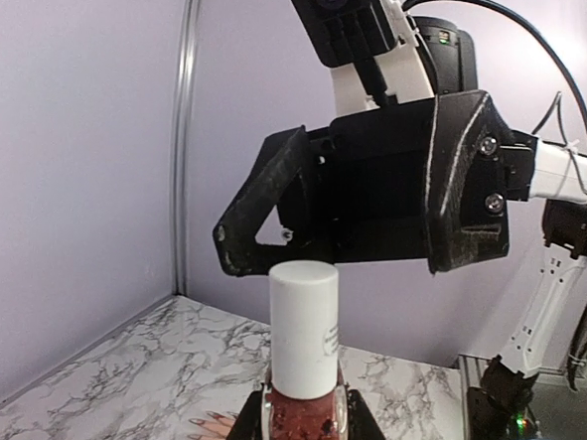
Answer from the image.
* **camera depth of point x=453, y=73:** 195 mm.
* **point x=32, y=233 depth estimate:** 453 mm.
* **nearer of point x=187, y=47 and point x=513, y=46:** Point x=513, y=46.
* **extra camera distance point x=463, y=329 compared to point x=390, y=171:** 501 mm.
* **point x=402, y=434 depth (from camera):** 439 mm.
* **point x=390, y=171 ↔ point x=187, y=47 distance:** 748 mm.
